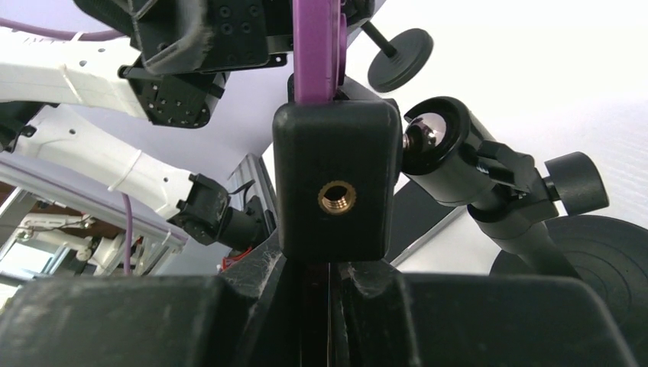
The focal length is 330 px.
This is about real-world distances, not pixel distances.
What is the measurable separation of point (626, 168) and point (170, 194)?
1.592ft

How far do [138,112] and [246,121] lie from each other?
0.480 meters

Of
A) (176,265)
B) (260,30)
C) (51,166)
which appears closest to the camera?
(260,30)

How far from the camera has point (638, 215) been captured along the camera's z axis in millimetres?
211

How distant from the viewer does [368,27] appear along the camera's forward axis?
0.478 m

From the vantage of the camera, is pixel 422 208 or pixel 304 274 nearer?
pixel 304 274

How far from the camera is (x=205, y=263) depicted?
69.0cm

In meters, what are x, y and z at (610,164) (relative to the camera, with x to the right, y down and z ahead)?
(0.211, -0.013, 0.238)

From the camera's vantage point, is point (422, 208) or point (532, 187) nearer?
point (532, 187)

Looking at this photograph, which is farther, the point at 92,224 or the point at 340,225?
the point at 92,224

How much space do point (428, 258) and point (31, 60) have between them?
1.293ft

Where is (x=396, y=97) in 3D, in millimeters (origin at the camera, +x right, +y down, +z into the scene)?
(109, -123, 479)

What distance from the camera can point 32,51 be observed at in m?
0.284

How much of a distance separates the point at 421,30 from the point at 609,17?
236 millimetres

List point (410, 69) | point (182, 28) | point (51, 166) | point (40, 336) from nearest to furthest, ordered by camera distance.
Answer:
point (40, 336) → point (182, 28) → point (410, 69) → point (51, 166)

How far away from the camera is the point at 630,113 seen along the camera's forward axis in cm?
24.4

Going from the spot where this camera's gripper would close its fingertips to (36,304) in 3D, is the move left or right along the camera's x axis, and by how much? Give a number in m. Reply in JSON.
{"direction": "left", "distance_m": 0.025}

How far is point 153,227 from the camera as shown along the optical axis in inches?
31.47

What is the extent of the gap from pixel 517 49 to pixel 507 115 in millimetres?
89

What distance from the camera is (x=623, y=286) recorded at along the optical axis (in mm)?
196

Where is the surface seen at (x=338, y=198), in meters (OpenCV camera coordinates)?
(0.004, 0.004, 0.075)

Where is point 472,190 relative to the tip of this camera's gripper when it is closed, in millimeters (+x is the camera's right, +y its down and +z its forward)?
(75, -14, 7)

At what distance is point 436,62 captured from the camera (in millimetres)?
451

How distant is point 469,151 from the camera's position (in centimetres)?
14.7

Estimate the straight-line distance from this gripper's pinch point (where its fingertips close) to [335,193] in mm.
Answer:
77

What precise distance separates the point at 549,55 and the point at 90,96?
44.1cm

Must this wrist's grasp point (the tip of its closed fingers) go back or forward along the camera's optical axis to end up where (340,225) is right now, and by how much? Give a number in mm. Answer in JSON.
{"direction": "back", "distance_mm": 74}
